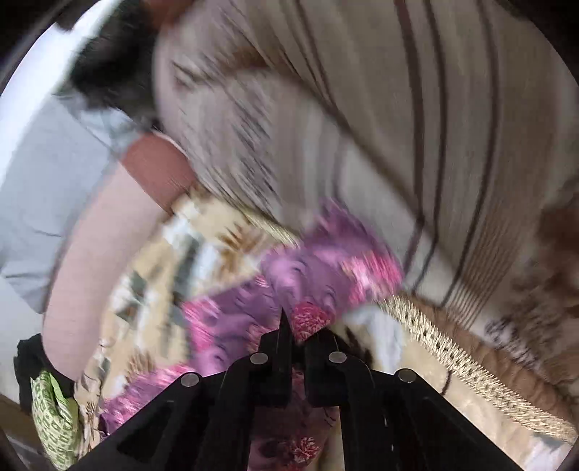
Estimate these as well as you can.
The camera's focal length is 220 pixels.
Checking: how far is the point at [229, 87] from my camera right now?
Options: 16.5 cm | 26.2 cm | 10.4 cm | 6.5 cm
16.5 cm
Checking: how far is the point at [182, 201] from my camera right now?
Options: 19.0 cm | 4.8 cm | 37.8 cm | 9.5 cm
37.8 cm
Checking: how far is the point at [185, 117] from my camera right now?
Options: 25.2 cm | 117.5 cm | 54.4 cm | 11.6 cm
25.2 cm
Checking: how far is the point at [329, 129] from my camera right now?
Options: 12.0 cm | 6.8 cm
12.0 cm
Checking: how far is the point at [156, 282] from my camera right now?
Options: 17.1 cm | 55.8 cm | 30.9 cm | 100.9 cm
30.9 cm
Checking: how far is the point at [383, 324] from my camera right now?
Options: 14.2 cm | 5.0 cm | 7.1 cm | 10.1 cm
14.2 cm
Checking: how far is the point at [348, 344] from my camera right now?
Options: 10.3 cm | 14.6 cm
14.6 cm
